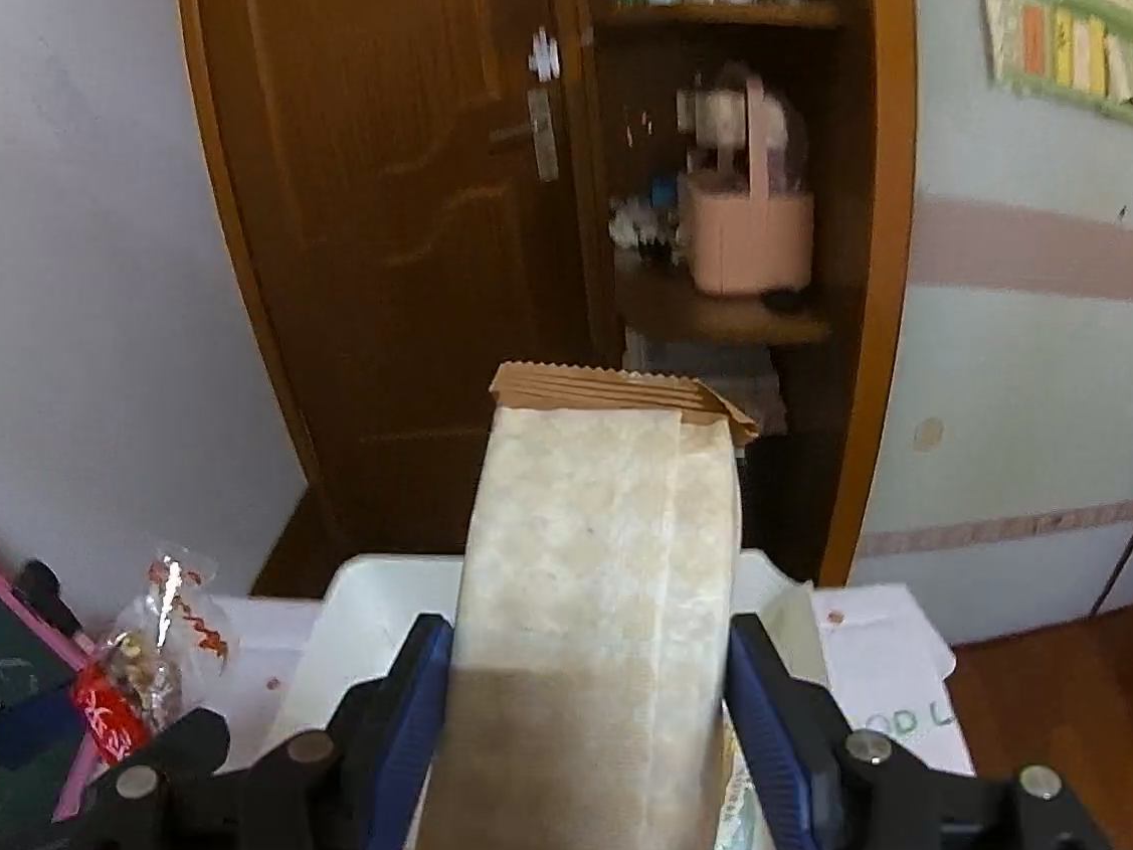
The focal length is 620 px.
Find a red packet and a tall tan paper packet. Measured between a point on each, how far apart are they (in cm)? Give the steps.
Red packet: at (132, 667), depth ≈ 12.8 cm
Tall tan paper packet: at (594, 539), depth ≈ 12.0 cm
Difference in the image plane ≈ 13.3 cm
Depth difference = 12.8 - 12.0 = 0.8 cm
Total distance = √(difference in the image plane² + depth difference²) = √(13.3² + 0.8²) = 13.3 cm
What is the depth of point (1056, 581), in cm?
100.0
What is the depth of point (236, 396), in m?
1.33
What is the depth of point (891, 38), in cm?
48.2
